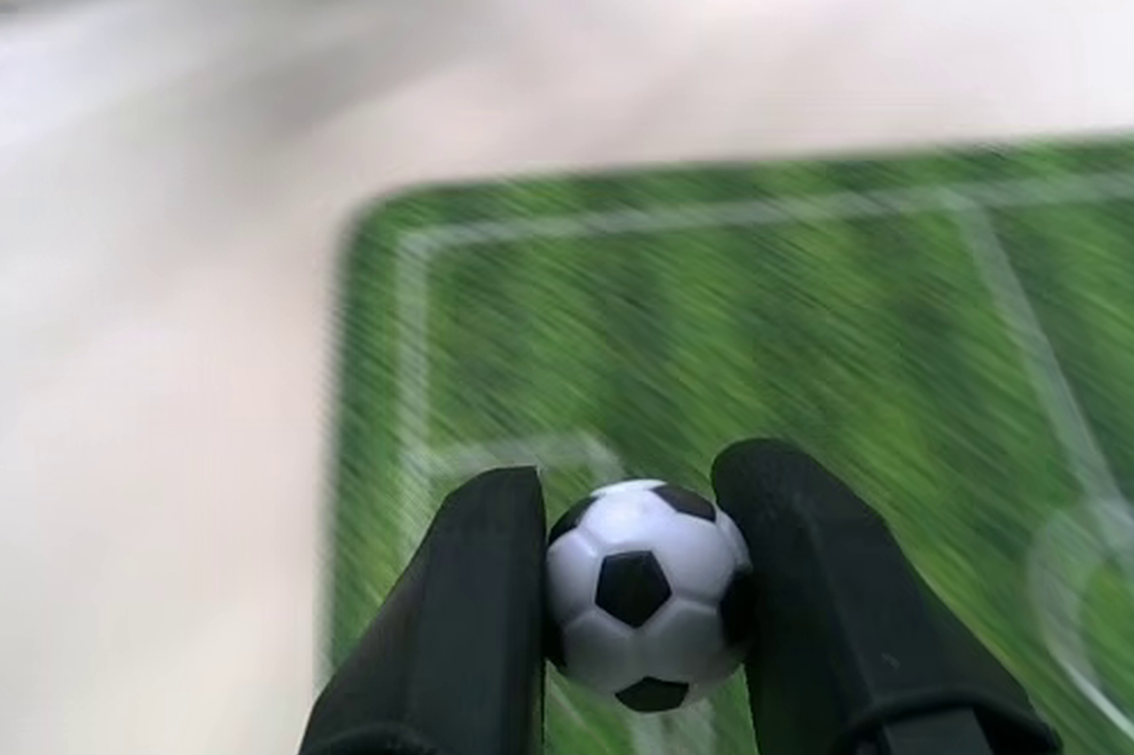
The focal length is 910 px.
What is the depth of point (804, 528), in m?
0.078
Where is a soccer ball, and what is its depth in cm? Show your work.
Location: (639, 593)
Opposite edges: (646, 480), (646, 712)
Size in the image = 712 - 480 = 232 px
Actual size ≈ 2.2 cm
Depth = focal length · actual size / size in the image = 910 · 2.2 / 232 = 8.6 cm
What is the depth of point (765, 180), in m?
0.185
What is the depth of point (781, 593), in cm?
7.7
